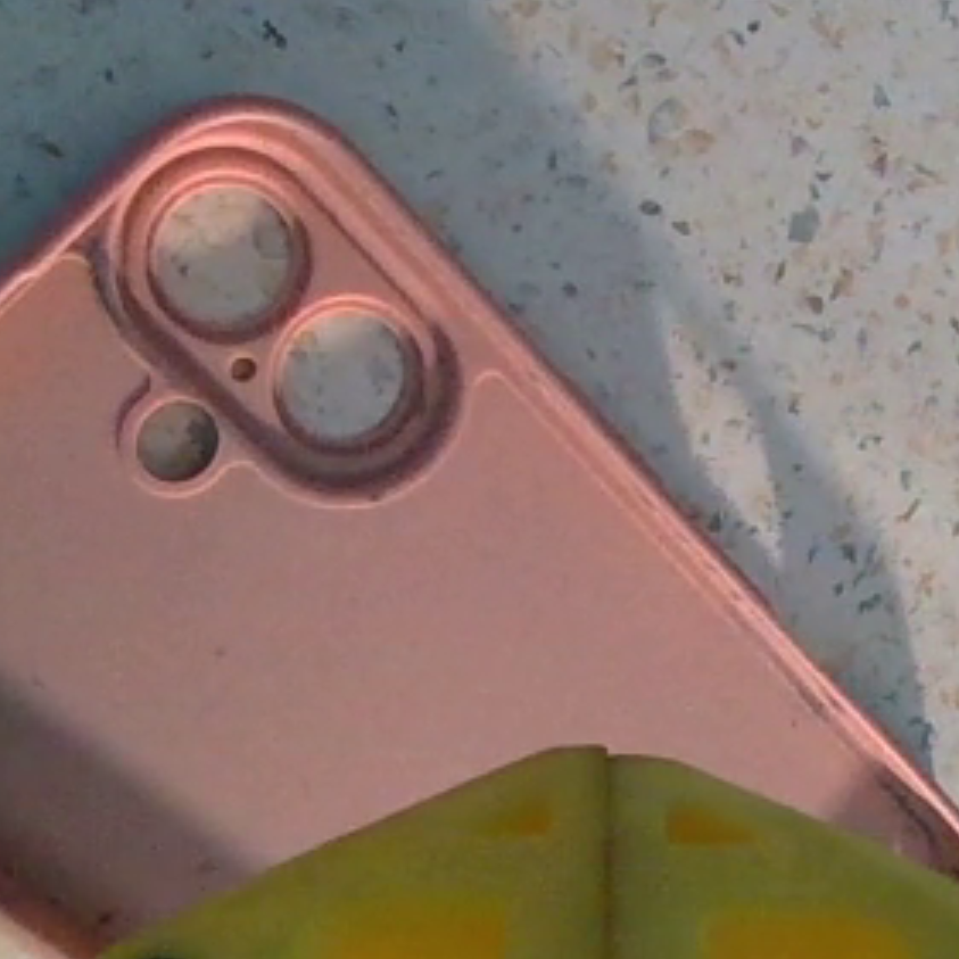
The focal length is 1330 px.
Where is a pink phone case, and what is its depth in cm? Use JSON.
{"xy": [114, 619], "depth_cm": 13.0}
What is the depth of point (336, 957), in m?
0.070
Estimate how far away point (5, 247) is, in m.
0.124
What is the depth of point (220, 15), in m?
0.132
